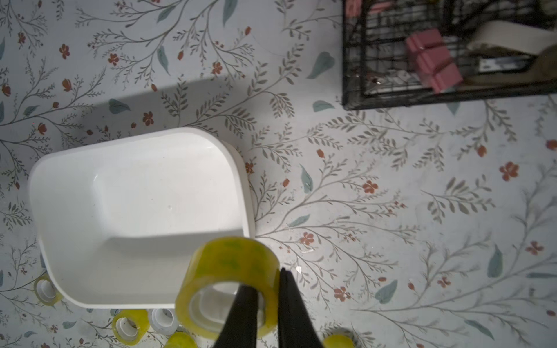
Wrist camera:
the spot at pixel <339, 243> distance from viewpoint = 9.1 in
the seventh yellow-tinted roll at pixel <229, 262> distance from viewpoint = 3.2 in
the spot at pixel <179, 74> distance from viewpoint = 9.2 in
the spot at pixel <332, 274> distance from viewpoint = 9.3 in
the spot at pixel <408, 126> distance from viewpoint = 8.0 in
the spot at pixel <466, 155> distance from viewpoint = 7.8 in
